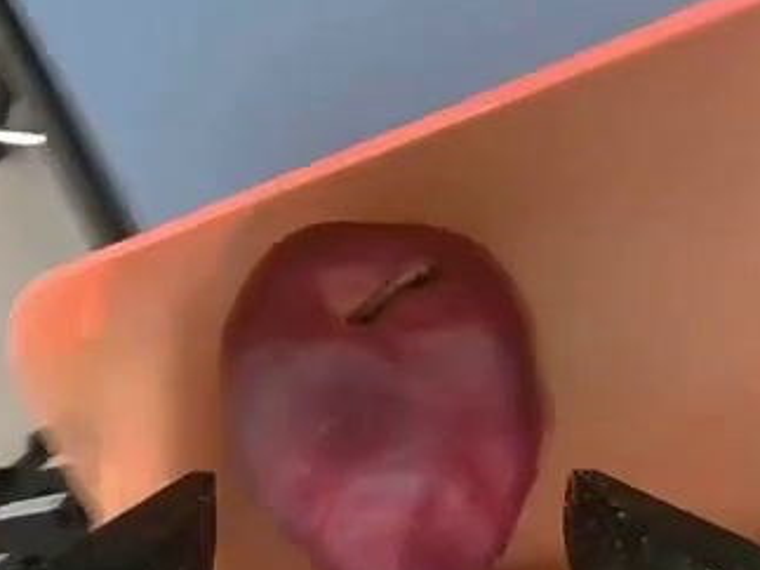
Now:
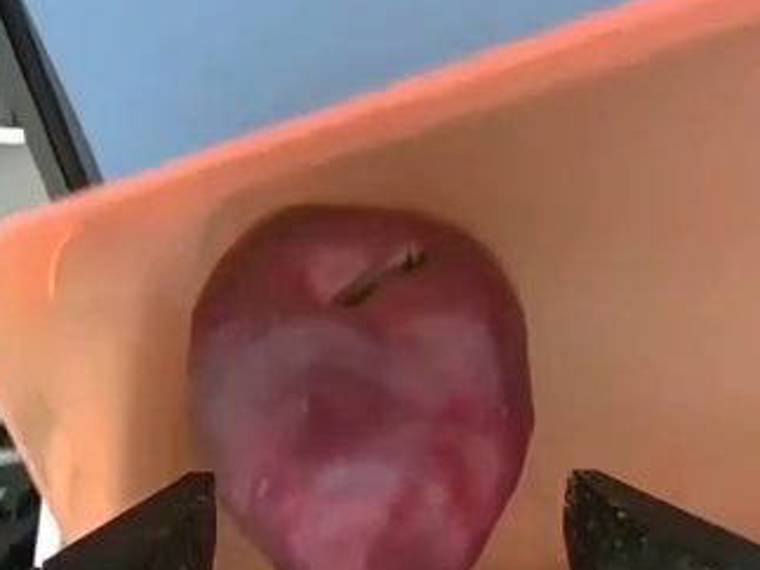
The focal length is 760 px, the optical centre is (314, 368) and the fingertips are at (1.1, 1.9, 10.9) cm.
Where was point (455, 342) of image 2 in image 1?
[465, 354]
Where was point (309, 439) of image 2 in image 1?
[333, 451]
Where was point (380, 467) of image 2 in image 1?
[401, 474]
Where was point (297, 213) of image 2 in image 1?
[314, 233]
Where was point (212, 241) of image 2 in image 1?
[236, 267]
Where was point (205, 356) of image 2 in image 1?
[235, 380]
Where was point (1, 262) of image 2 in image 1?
[43, 306]
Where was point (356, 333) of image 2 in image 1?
[372, 350]
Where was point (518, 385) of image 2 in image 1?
[528, 389]
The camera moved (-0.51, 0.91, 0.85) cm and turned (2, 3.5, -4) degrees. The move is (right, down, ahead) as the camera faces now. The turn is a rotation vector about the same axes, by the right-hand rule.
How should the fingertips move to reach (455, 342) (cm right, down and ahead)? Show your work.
In image 1: (465, 354)
Lens distortion: small
Without the rotation = (465, 354) rotated by (-2, -3.5, 4) degrees = (417, 389)
Disparity in y = 389 - 342 = 47 px
Pixels from centre = 389 - 368 = 21 px
Depth = (focal length * move down - pixels from centre * move ahead) / disparity = (760 * 0.91 - 21 * 0.85) / 47 = (691.6 - 17.85) / 47 = 673.75 / 47 = 14.3 cm
Right of the camera = (x - centre x) * depth / focal length = (455 - 314) * 14.3 / 760 = 2.7 cm
Down from the camera = (y - centre y) * depth / focal length = (342 - 368) * 14.3 / 760 = -0.5 cm
Offset = (right, down, depth) - fingertips = (2.7, -0.5, 14.3) - (1.1, 1.9, 10.9) = (1.6, -2.4, 3.4) cm
Would closing now pinch that exact spot? no
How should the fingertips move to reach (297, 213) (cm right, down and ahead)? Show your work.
In image 1: (314, 233)
Lens distortion: small
Without the rotation = (314, 233) rotated by (-2, -3.5, 4) degrees = (276, 259)
Disparity in y = 259 - 213 = 46 px
Pixels from centre = 259 - 368 = -109 px
Depth = (focal length * move down - pixels from centre * move ahead) / disparity = (760 * 0.91 - (-109) * 0.85) / 46 = (691.6 - (-92.65)) / 46 = 784.25 / 46 = 17.0 cm
Right of the camera = (x - centre x) * depth / focal length = (297 - 314) * 17.0 / 760 = -0.4 cm
Down from the camera = (y - centre y) * depth / focal length = (213 - 368) * 17.0 / 760 = -3.5 cm
Offset = (right, down, depth) - fingertips = (-0.4, -3.5, 17.0) - (1.1, 1.9, 10.9) = (-1.5, -5.4, 6.1) cm
Would closing now pinch that exact spot? no
